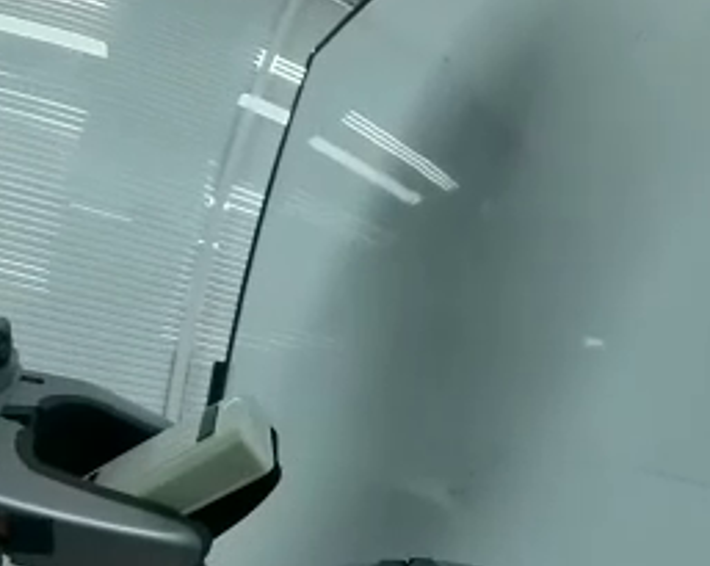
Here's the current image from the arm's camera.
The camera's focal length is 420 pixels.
nearer to lens (the spot at pixel x=526, y=133 / the spot at pixel x=457, y=75): spot at pixel x=526, y=133
nearer to lens (the spot at pixel x=81, y=307 / the spot at pixel x=468, y=294): spot at pixel x=468, y=294
nearer to lens (the spot at pixel x=158, y=23 / the spot at pixel x=296, y=285): spot at pixel x=296, y=285
sensor-to-spot at pixel x=661, y=100 distance (meters): 0.165
